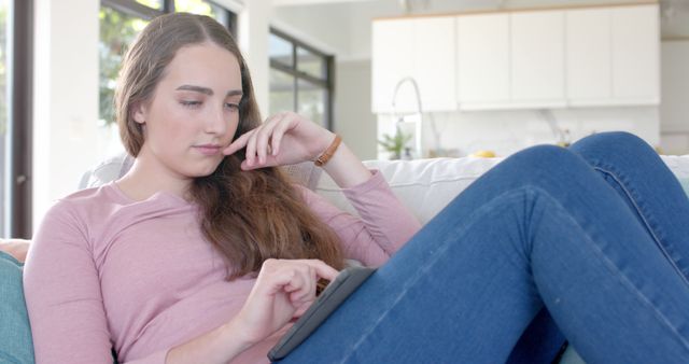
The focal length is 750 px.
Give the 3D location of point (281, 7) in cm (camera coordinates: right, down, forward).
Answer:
(-63, -174, 752)

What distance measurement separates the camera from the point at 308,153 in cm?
150

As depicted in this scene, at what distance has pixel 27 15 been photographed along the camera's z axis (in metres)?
4.20

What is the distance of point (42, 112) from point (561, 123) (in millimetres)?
4507

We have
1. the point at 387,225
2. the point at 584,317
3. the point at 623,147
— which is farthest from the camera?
the point at 387,225

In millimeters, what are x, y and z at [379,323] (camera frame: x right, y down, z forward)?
(45, 181, 965)

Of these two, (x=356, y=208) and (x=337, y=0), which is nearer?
(x=356, y=208)

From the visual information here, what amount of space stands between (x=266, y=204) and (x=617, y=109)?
19.2ft

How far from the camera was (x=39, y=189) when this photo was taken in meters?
4.21

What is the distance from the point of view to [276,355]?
1025 mm

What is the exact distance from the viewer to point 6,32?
4184 millimetres

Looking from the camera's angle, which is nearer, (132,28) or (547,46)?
(547,46)

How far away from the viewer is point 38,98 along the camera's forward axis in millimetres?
4207

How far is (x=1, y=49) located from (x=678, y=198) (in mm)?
4245

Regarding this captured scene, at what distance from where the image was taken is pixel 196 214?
141cm

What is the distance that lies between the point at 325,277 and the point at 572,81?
5.91 m

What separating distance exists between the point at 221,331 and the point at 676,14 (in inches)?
305

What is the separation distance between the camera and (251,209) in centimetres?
144

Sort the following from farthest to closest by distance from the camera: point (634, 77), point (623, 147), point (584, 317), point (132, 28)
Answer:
point (132, 28), point (634, 77), point (623, 147), point (584, 317)

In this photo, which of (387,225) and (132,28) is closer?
(387,225)

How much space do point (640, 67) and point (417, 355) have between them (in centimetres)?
602

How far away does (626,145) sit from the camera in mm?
1216

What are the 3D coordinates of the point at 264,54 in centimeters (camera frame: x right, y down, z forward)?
(-76, -121, 716)
